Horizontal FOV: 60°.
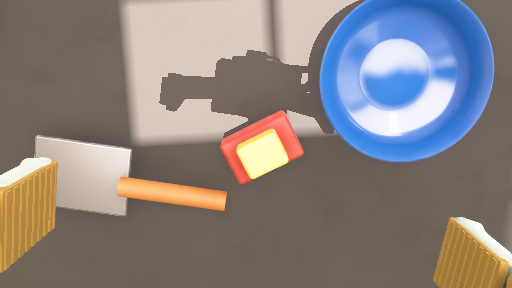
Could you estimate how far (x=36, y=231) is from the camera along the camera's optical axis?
0.601 feet

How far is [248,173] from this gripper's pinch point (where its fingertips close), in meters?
0.122

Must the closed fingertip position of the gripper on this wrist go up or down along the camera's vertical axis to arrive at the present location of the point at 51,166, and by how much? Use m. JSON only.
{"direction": "up", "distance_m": 0.026}

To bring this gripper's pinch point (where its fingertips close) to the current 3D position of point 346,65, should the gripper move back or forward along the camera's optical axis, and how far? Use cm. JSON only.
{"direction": "forward", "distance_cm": 13.4}

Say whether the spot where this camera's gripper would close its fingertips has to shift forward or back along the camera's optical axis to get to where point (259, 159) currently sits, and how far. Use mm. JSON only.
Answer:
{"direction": "forward", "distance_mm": 118}

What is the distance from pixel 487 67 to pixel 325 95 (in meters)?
0.117

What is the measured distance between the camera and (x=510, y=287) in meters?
0.152

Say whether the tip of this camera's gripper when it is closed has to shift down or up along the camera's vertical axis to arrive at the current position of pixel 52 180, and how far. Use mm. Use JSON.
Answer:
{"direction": "up", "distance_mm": 19}

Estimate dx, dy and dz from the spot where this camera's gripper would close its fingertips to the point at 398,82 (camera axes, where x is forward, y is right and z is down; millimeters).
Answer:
(140, 113, -83)

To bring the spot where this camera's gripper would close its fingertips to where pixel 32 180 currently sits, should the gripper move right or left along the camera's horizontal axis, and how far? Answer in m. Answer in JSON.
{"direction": "left", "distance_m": 0.086}

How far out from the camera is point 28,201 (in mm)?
173

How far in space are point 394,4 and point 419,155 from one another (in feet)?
0.366

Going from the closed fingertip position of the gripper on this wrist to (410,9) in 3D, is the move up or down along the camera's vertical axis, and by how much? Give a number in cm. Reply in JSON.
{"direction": "up", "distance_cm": 13.4}

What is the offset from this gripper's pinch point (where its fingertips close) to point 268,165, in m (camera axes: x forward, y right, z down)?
(0.119, 0.011, -0.020)

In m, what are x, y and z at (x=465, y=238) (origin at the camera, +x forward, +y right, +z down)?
(0.185, 0.088, 0.040)

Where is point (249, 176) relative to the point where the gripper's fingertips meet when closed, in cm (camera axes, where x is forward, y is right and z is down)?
(12.2, -0.3, -1.1)

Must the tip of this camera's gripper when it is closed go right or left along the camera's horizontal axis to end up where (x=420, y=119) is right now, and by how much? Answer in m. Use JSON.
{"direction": "right", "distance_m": 0.131}

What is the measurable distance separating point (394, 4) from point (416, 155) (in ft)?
0.366

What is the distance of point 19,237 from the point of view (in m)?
0.171

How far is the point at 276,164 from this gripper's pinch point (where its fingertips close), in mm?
122
